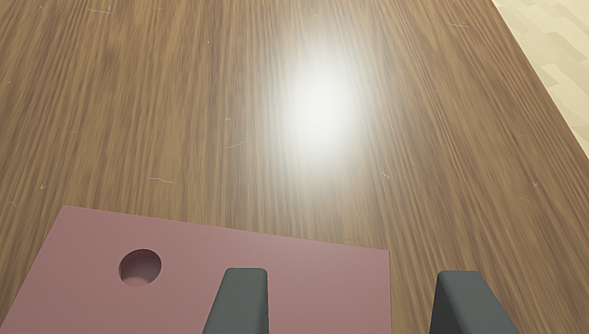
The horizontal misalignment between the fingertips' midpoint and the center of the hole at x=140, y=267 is 7.6 cm.
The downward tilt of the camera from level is 50 degrees.
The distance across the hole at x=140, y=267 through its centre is 1.6 cm.
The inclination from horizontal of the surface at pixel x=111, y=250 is 0 degrees.
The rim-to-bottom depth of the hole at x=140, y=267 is 0.7 cm.
